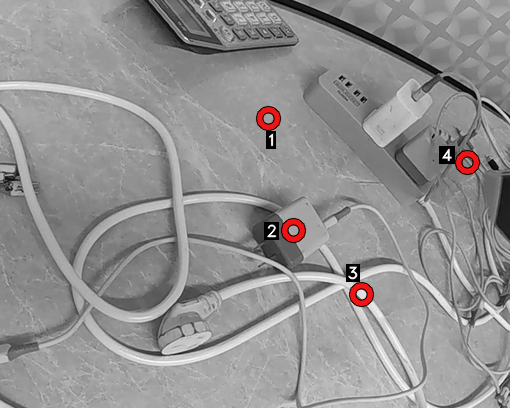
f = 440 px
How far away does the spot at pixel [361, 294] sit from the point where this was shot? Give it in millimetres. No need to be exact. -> about 349 millimeters
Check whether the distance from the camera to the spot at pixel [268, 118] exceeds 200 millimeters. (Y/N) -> Y
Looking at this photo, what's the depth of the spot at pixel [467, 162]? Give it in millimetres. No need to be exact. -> about 543 millimeters
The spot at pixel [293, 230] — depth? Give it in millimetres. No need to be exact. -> about 325 millimeters
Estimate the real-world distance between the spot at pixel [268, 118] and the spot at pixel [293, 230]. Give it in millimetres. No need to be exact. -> about 130 millimeters
